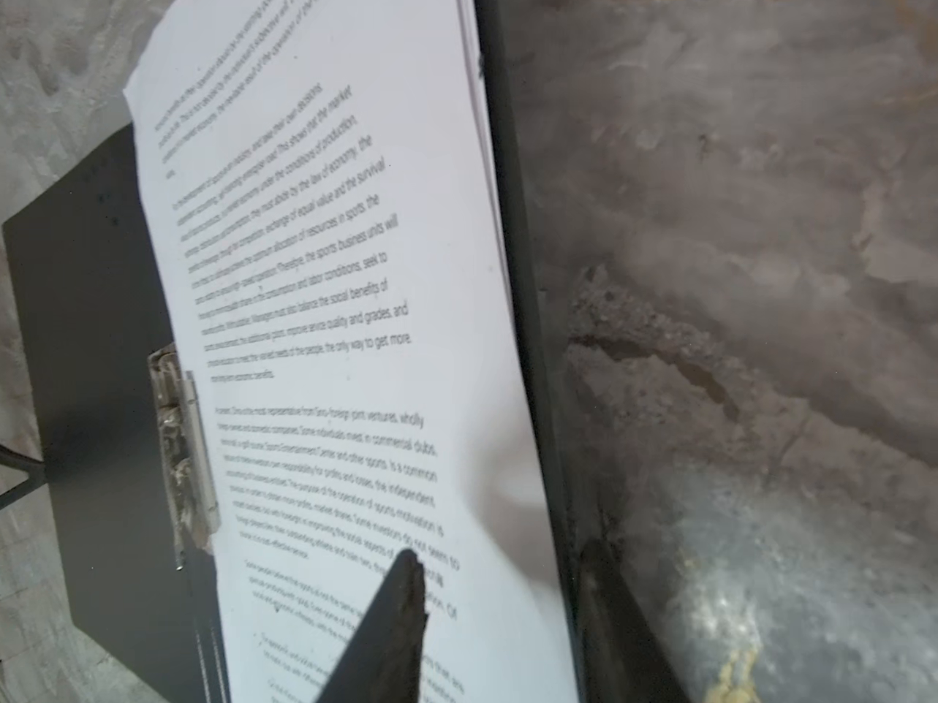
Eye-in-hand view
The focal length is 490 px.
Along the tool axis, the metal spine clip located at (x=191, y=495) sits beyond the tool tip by 10.1 centimeters.
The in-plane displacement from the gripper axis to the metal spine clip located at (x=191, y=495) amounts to 13.3 centimeters left and 8.9 centimeters down.
